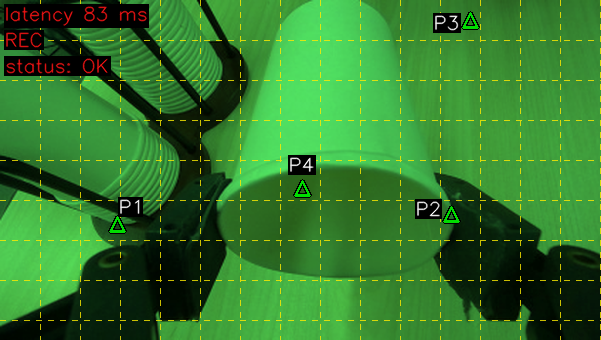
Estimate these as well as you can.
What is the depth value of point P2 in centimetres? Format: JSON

{"value_cm": 6.9}

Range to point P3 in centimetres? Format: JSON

{"value_cm": 24.7}

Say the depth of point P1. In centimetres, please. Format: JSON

{"value_cm": 23.3}

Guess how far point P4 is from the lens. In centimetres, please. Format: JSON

{"value_cm": 6.6}

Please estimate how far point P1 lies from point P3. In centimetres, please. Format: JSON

{"value_cm": 32.0}

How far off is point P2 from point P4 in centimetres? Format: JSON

{"value_cm": 3.4}

